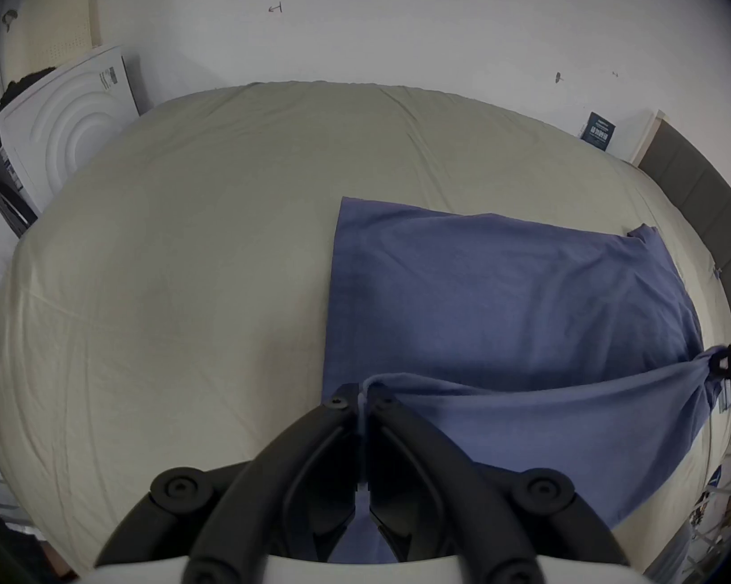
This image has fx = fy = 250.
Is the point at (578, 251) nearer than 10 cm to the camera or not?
no
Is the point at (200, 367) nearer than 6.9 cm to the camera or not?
no
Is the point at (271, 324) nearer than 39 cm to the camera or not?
yes
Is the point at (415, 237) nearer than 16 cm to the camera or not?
no
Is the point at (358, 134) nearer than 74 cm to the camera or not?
yes
